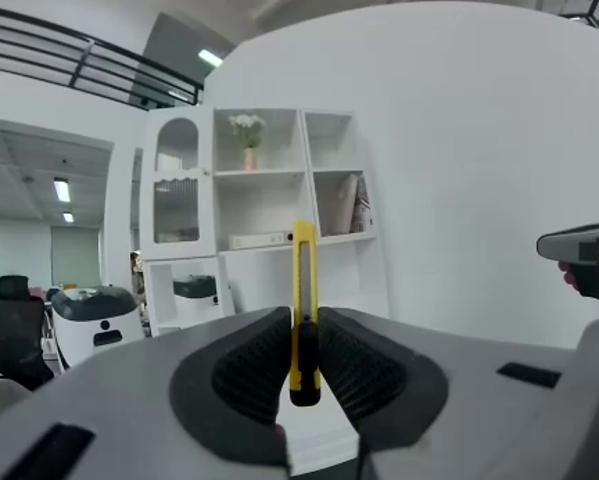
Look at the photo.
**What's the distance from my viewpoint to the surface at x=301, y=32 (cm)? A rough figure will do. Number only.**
136

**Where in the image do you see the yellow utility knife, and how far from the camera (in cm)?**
x=302, y=298, 12 centimeters

